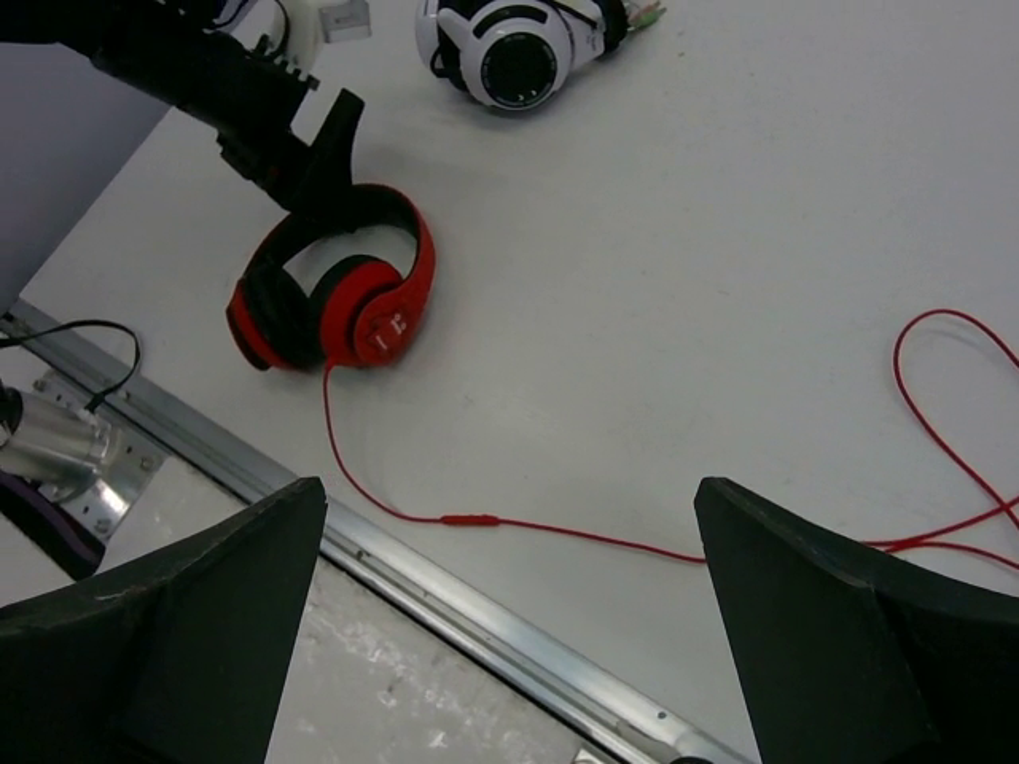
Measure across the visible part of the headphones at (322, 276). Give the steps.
True size: about 14.6 cm
Opposite edges: (241, 279), (434, 273)
Size in pixels = sqrt((434 - 241)^2 + (279 - 273)^2) = 193 px
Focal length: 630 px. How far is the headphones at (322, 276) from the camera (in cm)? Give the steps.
Depth = focal length * true size / size in pixels = 630 * 14.6 / 193 = 47.7 cm
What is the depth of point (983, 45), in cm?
48.0
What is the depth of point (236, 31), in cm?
77.0
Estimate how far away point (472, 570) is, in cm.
43.1
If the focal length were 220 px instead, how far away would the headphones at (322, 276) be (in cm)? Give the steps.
Depth = focal length * true size / size in pixels = 220 * 14.6 / 193 = 16.6 cm
